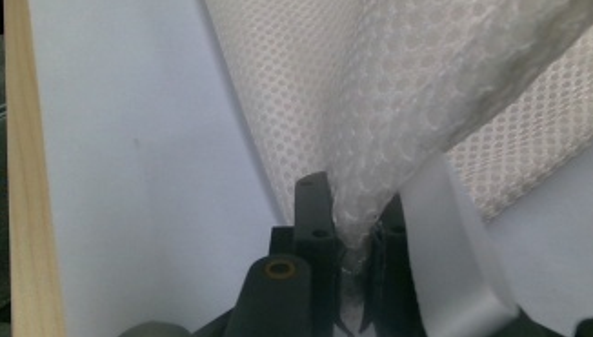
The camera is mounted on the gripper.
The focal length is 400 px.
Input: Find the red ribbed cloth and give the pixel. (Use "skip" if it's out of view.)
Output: skip
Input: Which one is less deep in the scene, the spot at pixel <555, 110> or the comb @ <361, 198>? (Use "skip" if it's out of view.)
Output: skip
